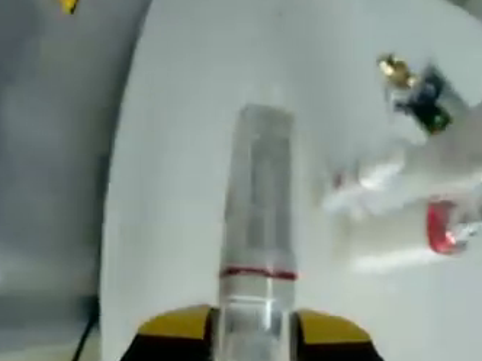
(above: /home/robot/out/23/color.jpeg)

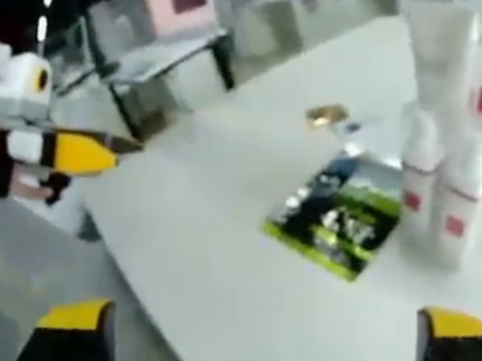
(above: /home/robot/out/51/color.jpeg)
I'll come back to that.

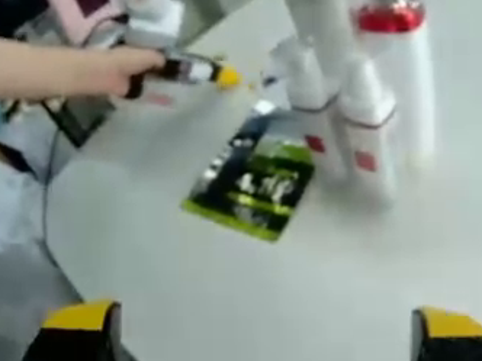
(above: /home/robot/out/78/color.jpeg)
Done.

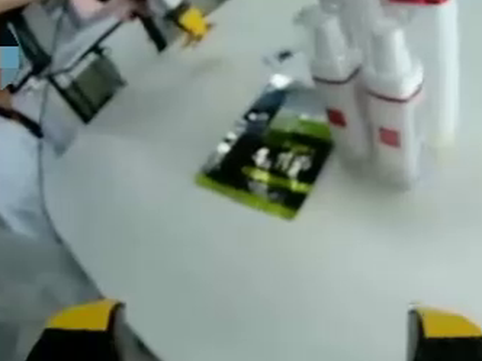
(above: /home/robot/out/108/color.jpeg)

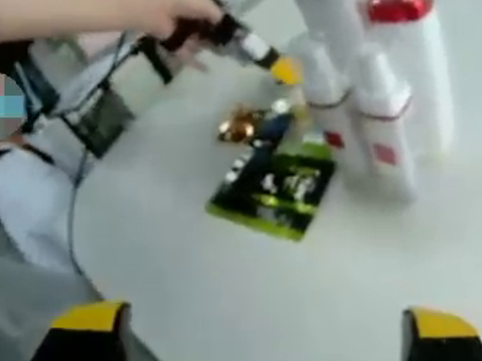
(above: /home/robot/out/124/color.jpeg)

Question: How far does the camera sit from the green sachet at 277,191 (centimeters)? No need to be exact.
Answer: The green sachet at 277,191 appears at a camera distance of 27 cm.

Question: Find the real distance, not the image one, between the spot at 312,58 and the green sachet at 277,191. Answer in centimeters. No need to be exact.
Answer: Straight-line distance, the spot at 312,58 to the green sachet at 277,191: 13 cm.

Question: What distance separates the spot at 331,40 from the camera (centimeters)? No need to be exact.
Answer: From where the picture was taken, the spot at 331,40 is about 18 cm away.

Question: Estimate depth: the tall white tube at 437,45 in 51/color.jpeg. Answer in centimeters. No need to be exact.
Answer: The distance from the camera to the tall white tube at 437,45 in 51/color.jpeg is 16 cm.

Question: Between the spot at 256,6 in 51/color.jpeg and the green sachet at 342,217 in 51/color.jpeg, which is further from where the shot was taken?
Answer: Between the spot at 256,6 in 51/color.jpeg and the green sachet at 342,217 in 51/color.jpeg, the one that lies farther from the camera is the spot at 256,6 in 51/color.jpeg.

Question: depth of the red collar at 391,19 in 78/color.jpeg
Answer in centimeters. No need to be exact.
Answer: Seen from the camera, the red collar at 391,19 in 78/color.jpeg lies at a depth of 14 cm.

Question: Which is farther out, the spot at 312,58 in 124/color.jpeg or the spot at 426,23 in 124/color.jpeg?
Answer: As for the spot at 312,58 in 124/color.jpeg and the spot at 426,23 in 124/color.jpeg, the farther away is the spot at 312,58 in 124/color.jpeg.

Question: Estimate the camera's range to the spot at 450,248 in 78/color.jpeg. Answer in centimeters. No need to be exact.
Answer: The spot at 450,248 in 78/color.jpeg appears at a camera distance of 16 cm.

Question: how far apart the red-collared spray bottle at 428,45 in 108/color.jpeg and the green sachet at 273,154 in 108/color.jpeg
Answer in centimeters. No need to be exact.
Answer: Measured in 3D, the distance from the red-collared spray bottle at 428,45 in 108/color.jpeg to the green sachet at 273,154 in 108/color.jpeg is 16 cm.

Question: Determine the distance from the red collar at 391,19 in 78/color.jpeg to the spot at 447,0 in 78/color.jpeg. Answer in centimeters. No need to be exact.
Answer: The distance of the red collar at 391,19 in 78/color.jpeg from the spot at 447,0 in 78/color.jpeg is about 44 cm.

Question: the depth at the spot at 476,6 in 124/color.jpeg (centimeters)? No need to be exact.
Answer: The distance from the camera to the spot at 476,6 in 124/color.jpeg is 30 cm.

